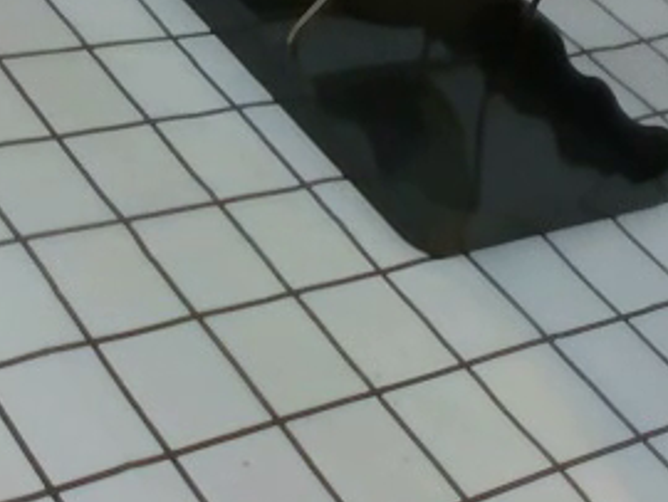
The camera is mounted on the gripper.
Which is the far one, pixel x=656, y=68 or pixel x=377, y=228?
A: pixel x=377, y=228
B: pixel x=656, y=68
-> B
What depth would a depth sensor at the camera report for pixel x=481, y=228?
A: 0.560 meters
B: 0.972 meters
-> A
Need depth of pixel x=85, y=263 from the camera.
A: 0.488 meters
B: 0.905 meters
-> A
In this photo, does pixel x=337, y=107 lie less than 0.3 meters from the point the shot was taken from?
A: Yes
B: No
-> B
Pixel x=377, y=228 to pixel x=562, y=300, how far?
A: 0.123 meters
B: 0.043 meters
C: 0.208 meters
D: 0.073 meters
-> D
Tell me the distance from the camera to pixel x=273, y=401.
A: 0.214 meters
B: 0.466 meters
-> B
How far is pixel x=337, y=107 from pixel x=85, y=263?
A: 0.145 meters
B: 0.281 meters
-> A
